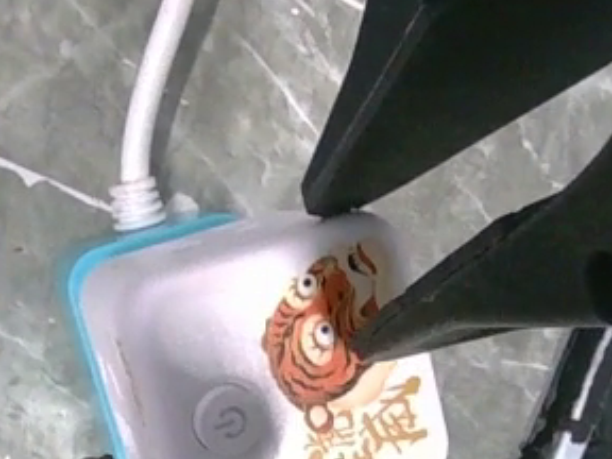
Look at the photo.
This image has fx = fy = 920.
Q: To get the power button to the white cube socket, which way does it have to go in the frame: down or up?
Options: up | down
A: up
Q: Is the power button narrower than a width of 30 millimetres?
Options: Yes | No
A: Yes
